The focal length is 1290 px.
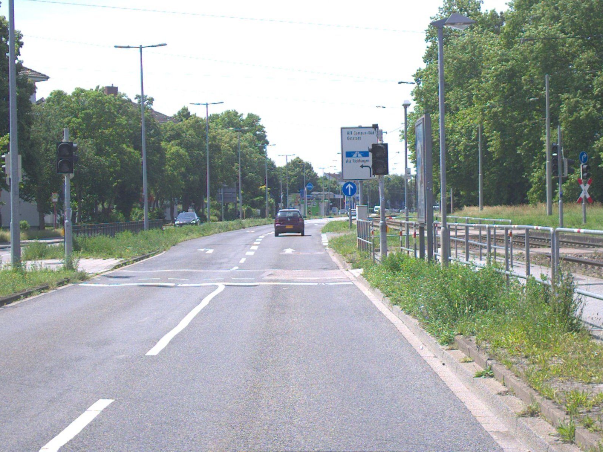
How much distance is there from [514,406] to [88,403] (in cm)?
320

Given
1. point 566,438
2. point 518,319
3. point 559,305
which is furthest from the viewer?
point 518,319

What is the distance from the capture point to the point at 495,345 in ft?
38.0

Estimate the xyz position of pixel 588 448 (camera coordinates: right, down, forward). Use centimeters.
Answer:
(161, 125, 725)

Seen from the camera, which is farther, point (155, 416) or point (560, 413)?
point (155, 416)

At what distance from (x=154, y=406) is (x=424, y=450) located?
2.69 m

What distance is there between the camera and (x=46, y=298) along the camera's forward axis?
69.0ft

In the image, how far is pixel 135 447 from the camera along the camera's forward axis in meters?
8.13

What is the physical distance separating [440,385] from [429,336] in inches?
161

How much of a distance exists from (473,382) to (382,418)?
1.81m

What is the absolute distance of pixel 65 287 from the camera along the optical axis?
24.2m

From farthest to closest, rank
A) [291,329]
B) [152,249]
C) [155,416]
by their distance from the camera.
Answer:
1. [152,249]
2. [291,329]
3. [155,416]

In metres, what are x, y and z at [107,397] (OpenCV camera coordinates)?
(-1.51, 1.33, 10.07)

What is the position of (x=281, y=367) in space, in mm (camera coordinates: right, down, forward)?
(-186, 1309, 12050)

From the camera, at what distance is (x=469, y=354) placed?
1200 centimetres

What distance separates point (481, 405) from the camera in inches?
383

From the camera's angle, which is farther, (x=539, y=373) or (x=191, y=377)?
(x=191, y=377)

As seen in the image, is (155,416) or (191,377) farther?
(191,377)

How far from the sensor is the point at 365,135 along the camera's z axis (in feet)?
167

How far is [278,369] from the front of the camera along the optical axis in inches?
470

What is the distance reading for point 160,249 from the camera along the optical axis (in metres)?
41.6

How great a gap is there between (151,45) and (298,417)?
161 ft

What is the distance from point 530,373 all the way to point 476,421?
73 centimetres
